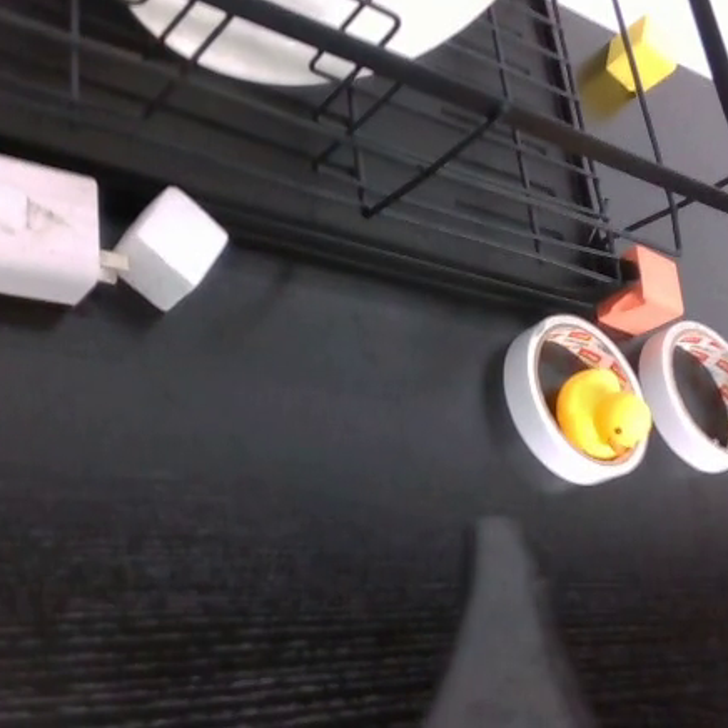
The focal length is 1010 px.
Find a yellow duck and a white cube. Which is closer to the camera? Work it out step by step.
Yellow duck: at (603, 411), depth ≈ 54.5 cm
White cube: at (172, 249), depth ≈ 42.9 cm
Depths: 42.9 < 54.5
Closer to the camera: white cube
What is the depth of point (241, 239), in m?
0.48
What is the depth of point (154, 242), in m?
0.42
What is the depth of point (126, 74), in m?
0.47
